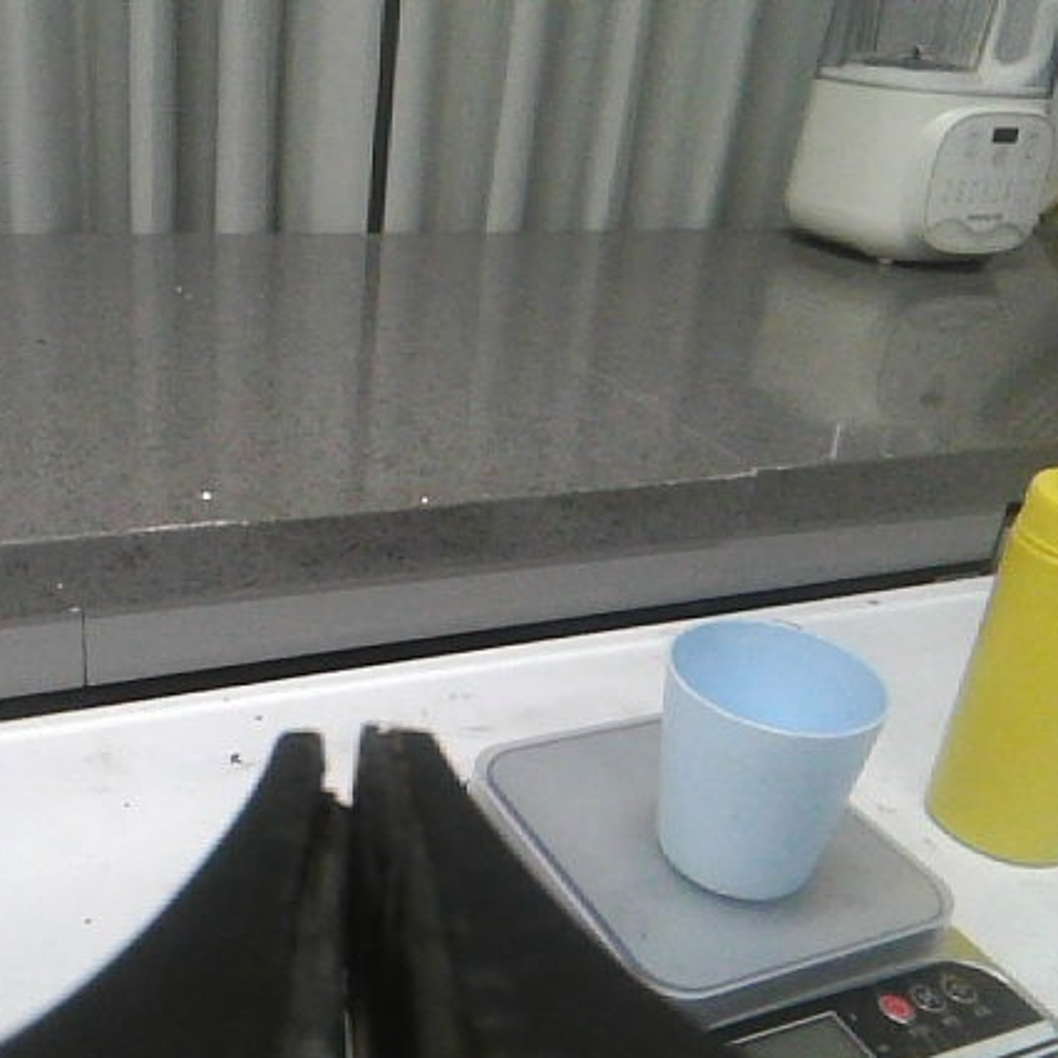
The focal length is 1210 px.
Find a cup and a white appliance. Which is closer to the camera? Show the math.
Cup: pixel (738, 845), depth ≈ 43.0 cm
White appliance: pixel (920, 162), depth ≈ 115.4 cm
Compare the depths: 43.0 < 115.4
Closer to the camera: cup
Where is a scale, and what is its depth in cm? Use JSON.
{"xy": [848, 987], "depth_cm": 43.3}
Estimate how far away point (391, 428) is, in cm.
70.8
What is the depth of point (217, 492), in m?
0.608
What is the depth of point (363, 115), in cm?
117.6
